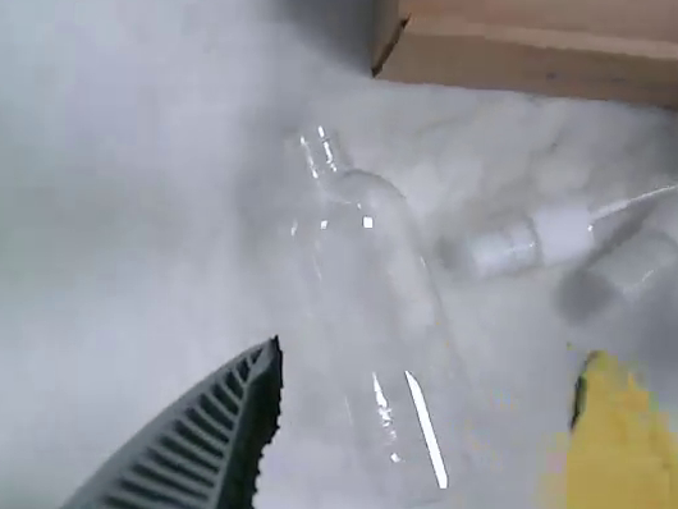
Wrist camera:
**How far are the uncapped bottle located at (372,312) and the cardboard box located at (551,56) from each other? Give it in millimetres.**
around 99 millimetres

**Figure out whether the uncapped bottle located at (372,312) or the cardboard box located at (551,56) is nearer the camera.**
the cardboard box

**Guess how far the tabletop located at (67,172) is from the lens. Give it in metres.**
around 0.192 metres

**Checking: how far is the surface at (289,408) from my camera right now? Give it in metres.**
around 0.205 metres

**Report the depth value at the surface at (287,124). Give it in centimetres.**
around 19.8 centimetres

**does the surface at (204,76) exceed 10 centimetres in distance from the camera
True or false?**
true

